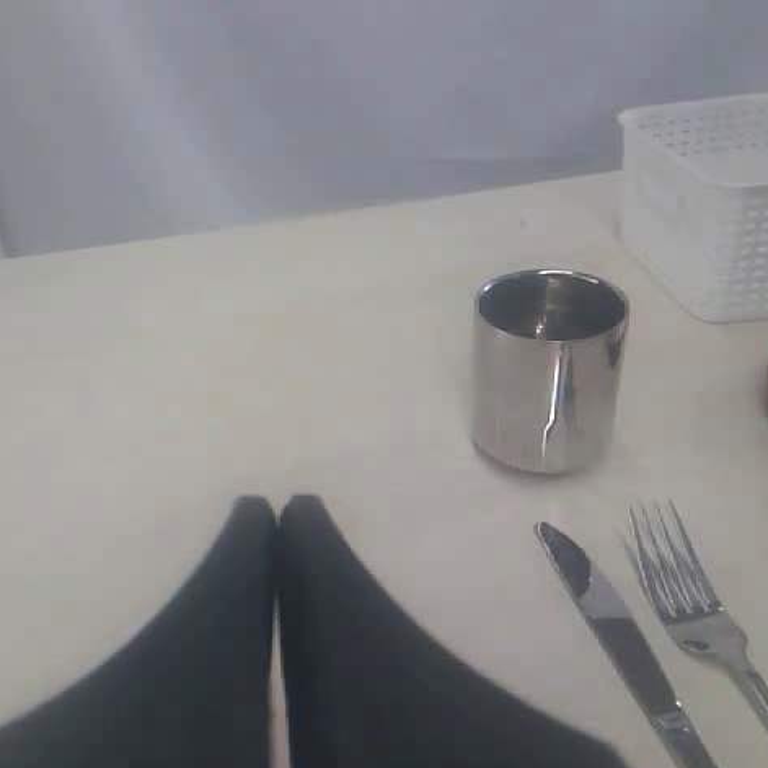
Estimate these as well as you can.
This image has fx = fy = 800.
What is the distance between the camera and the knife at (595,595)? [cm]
Approximately 31.3 centimetres
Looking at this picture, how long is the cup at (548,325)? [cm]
Approximately 9.4 centimetres
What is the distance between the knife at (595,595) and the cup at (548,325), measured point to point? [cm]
Approximately 12.7 centimetres
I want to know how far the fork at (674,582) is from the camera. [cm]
Approximately 31.5 centimetres
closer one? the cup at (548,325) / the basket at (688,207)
The cup
